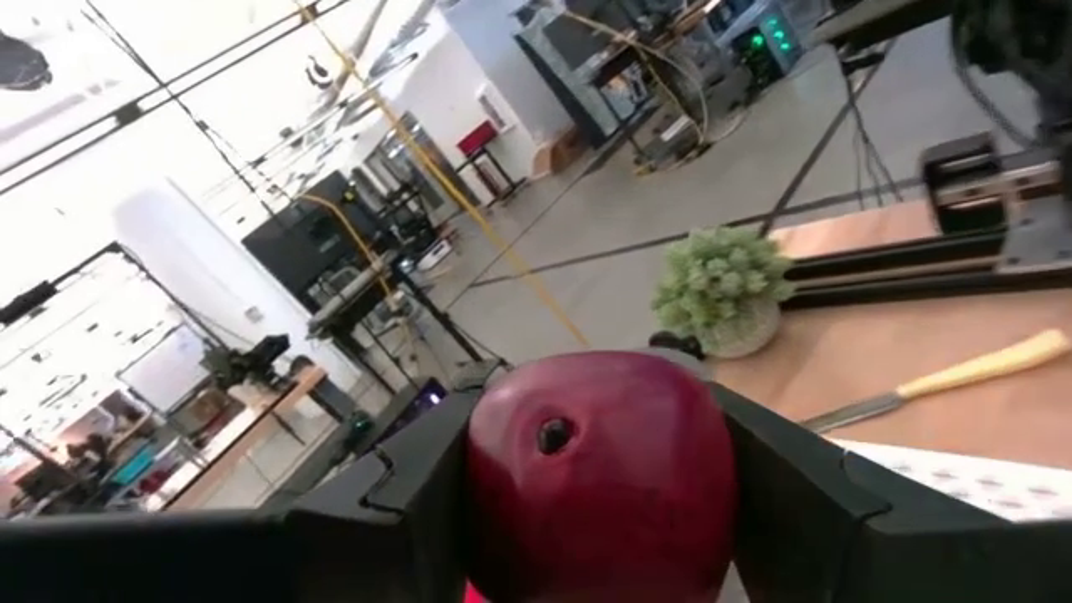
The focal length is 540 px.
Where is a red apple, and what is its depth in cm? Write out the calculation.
Position in the image: (600, 453)
Endpoints: (468, 477), (734, 477)
Apparent size = 734 - 468 = 266 px
Physical size ~ 3.9 cm
Distance from the camera = focal length * physical size / apparent size = 540 * 3.9 / 266 = 7.9 cm
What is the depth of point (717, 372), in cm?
62.1
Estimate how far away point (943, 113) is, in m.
2.38
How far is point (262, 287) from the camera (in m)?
3.91
